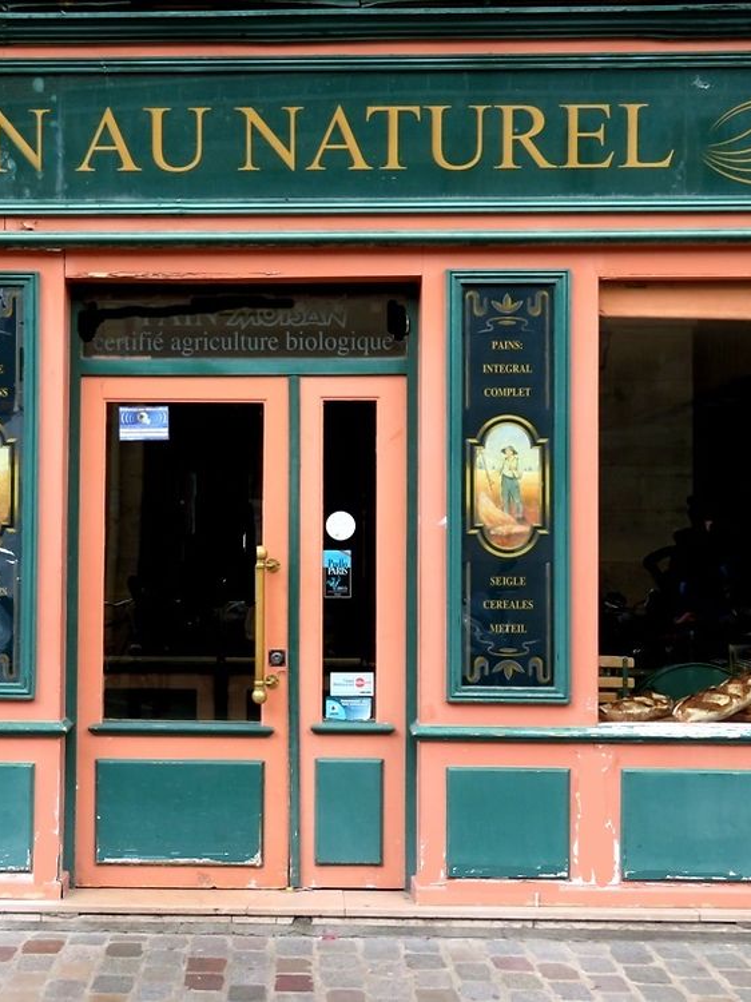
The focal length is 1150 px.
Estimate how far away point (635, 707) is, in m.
5.516
